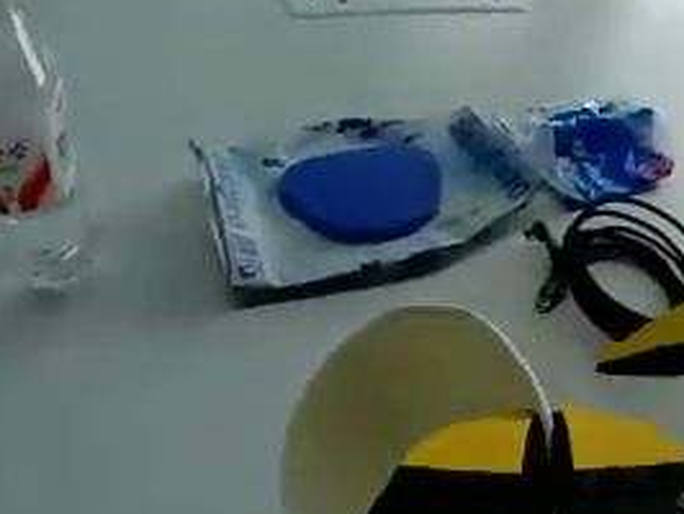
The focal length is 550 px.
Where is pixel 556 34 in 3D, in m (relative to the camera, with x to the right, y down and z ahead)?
(0.234, -0.253, 0.544)

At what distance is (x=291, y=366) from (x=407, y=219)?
11.6 cm

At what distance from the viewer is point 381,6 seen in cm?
52.5

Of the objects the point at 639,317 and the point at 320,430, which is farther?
the point at 639,317

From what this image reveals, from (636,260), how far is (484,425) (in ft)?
0.936

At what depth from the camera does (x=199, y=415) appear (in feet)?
0.824

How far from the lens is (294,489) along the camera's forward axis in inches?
5.36

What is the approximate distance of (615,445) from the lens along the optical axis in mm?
87

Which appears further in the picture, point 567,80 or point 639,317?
point 567,80

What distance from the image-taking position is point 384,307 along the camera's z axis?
11.77 inches

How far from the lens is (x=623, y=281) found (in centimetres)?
32.0

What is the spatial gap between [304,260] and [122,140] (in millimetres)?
168

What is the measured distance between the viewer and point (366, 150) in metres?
0.364

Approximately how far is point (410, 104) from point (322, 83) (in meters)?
0.074

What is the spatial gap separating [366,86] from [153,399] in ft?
0.969

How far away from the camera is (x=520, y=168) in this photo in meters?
0.341

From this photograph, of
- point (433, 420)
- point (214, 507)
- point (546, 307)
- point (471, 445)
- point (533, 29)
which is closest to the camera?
point (471, 445)

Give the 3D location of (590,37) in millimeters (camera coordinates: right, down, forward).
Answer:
(284, -261, 555)

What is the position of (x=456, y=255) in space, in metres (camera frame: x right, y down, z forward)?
(0.069, -0.001, 0.326)

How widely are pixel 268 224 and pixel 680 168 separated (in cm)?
35.4

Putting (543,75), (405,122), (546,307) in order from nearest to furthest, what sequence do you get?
(546,307) → (405,122) → (543,75)

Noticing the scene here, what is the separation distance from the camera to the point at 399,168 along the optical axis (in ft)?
1.169

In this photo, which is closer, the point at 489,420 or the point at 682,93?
the point at 489,420
